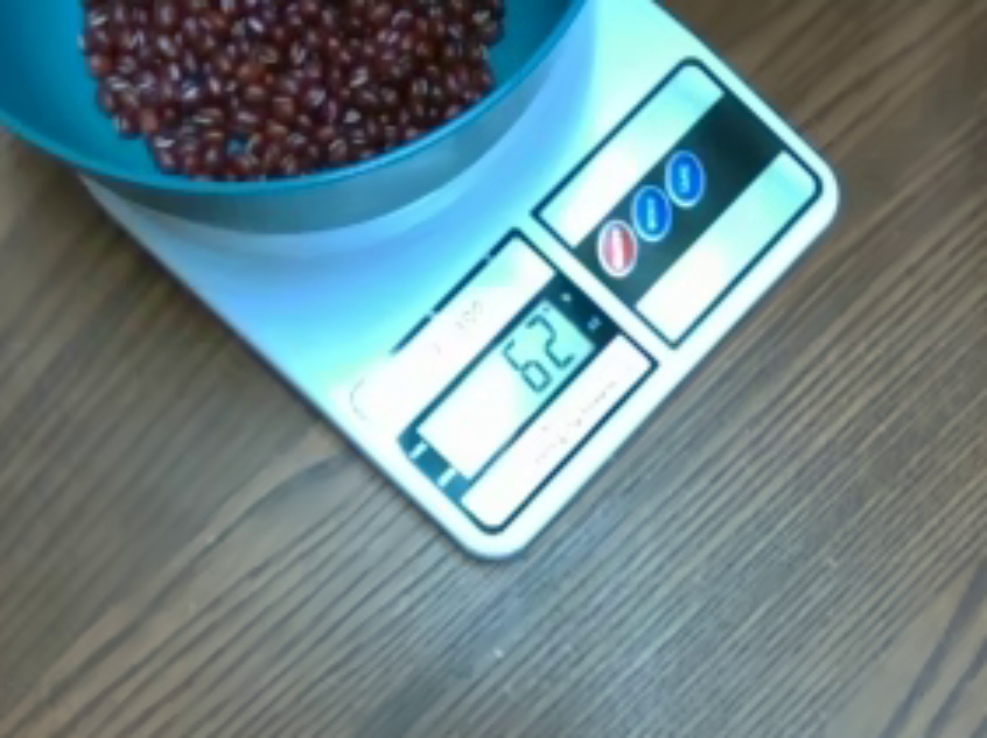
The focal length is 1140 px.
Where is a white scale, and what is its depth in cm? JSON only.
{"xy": [491, 320], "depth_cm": 31.4}
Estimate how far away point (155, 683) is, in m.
0.316
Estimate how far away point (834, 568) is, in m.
0.326
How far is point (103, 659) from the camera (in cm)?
31.7
